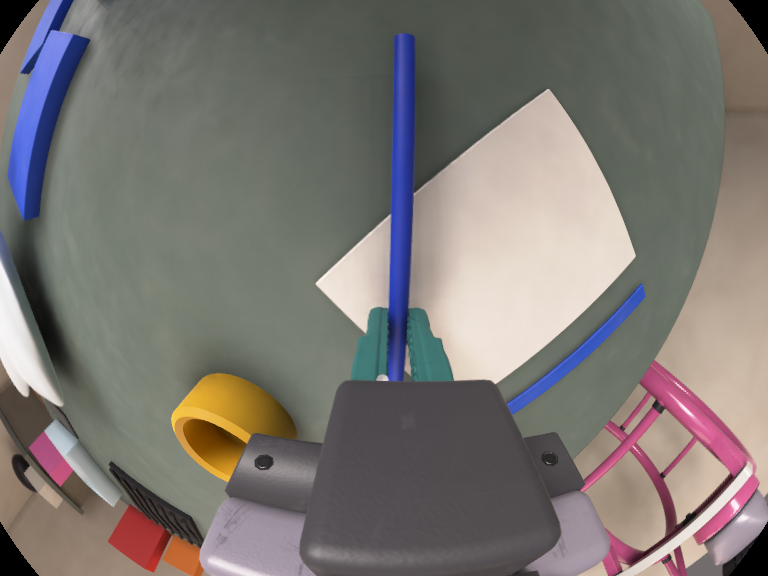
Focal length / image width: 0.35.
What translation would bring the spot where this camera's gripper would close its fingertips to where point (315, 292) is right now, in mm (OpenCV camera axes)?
(-56, -17, 18)

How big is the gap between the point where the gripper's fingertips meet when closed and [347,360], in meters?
0.062

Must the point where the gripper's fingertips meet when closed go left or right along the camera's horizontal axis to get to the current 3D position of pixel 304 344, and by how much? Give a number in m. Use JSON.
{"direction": "left", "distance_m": 0.069}

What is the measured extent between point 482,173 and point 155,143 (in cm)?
25.8

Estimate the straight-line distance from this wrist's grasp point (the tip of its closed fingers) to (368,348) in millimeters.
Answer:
52

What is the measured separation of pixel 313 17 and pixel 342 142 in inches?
4.25

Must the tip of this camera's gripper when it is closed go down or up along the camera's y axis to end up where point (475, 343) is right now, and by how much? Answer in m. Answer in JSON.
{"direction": "down", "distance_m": 0.022}

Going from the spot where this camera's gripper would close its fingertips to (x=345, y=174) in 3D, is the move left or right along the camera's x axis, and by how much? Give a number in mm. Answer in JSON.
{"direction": "left", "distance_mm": 33}

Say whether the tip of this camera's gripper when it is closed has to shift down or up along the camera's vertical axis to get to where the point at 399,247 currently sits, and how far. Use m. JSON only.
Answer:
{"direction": "up", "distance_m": 0.041}

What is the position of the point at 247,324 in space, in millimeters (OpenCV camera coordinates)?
(-108, 29, 195)

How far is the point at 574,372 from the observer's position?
8.12 inches

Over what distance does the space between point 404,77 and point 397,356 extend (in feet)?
0.523

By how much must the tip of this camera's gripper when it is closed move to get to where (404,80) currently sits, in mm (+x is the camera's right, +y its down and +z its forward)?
(2, -127, -56)

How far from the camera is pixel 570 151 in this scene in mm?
143

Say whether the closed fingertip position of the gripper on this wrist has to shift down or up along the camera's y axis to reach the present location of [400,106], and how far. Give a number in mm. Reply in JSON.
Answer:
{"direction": "up", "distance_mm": 112}

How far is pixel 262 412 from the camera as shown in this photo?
7.76 inches

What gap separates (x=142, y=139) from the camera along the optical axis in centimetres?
14.3

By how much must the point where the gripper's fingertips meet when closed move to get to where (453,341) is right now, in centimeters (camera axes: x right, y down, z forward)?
(4.3, 1.9, 2.4)

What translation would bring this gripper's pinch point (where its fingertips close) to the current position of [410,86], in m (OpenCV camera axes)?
(0.005, -0.124, -0.054)

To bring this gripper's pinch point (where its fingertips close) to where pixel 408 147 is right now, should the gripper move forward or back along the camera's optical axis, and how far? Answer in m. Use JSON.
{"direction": "back", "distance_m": 0.043}
